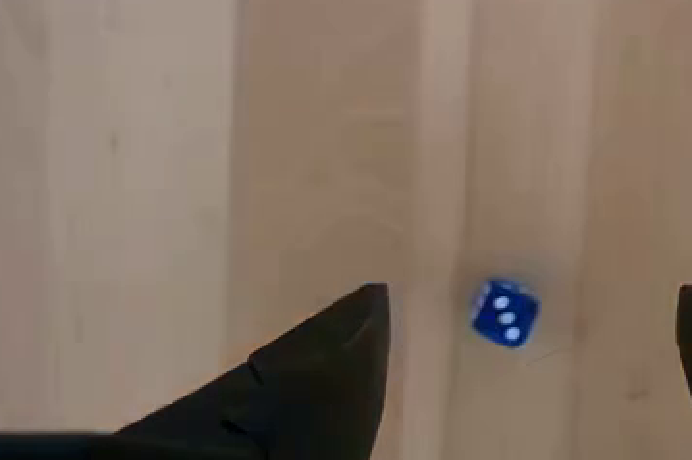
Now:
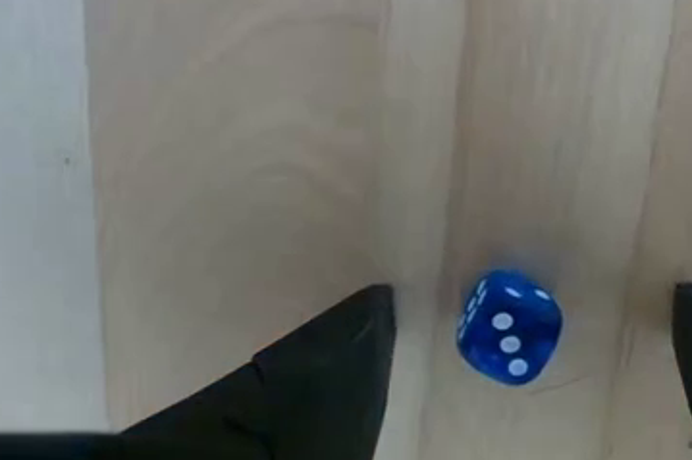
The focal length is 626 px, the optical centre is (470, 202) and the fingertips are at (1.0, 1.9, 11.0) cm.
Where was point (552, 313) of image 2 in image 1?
[533, 298]
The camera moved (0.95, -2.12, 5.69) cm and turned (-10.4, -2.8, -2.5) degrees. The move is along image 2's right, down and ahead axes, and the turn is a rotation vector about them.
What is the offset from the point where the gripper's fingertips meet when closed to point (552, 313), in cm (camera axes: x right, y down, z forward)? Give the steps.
Match in image 1: (533, 298)
Lens distortion: small
With the camera's turn undone = (533, 298) rotated by (10.4, 2.8, 2.5) degrees = (561, 187)
Parallax in y = 187 - 313 = -126 px
Pixels from centre = 187 - 202 = -15 px
Depth = (focal length × move down - pixels from centre × move ahead) / parallax = (626 × (-2.12) - (-15) × 5.69) / (-126) = (-1327.12 - (-85.35)) / (-126) = -1241.77 / (-126) = 9.9 cm
Right of the camera = (x - centre x) × depth / focal length = (552 - 470) × 9.9 / 626 = 1.3 cm
Down from the camera = (y - centre y) × depth / focal length = (313 - 202) × 9.9 / 626 = 1.8 cm
Offset = (right, down, depth) - fingertips = (1.3, 1.8, 9.9) - (1.0, 1.9, 11.0) = (0.3, -0.1, -1.1) cm
Between the fingers? yes
